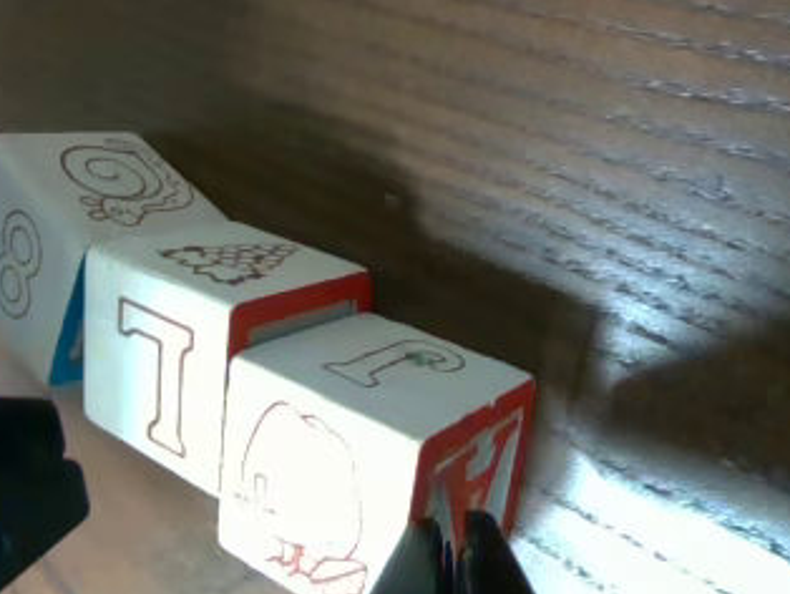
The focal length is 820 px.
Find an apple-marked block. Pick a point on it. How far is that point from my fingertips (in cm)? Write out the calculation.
Where the fingertips would meet: pixel (436, 585), depth: about 9.5 cm
Apple-marked block: pixel (202, 290), depth: about 10.5 cm
Forward = object depth - fingertip depth = 10.5 - 9.5 = 1.0 cm
Right of the fingertips: about -3.0 cm
Down from the fingertips: about -3.4 cm
Straight-line distance = sqrt(forward^2 + right^2 + down^2) = sqrt(1.0^2 + (-3.0)^2 + (-3.4)^2) = 4.6 cm
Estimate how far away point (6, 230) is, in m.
0.128
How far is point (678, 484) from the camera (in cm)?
10.6
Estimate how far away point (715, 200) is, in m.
0.097
